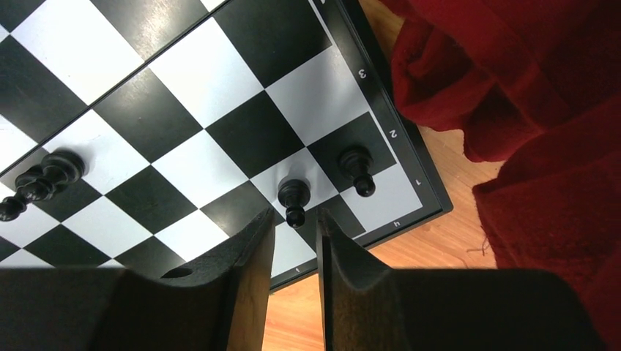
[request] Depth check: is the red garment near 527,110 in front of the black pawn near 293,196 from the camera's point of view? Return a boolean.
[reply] true
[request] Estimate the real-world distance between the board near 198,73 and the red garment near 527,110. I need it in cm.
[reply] 11.2 centimetres
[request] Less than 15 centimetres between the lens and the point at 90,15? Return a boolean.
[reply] true
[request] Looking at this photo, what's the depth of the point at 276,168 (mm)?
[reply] 147 millimetres
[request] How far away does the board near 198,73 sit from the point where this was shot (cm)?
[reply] 12.1 centimetres
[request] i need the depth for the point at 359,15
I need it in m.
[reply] 0.114 metres
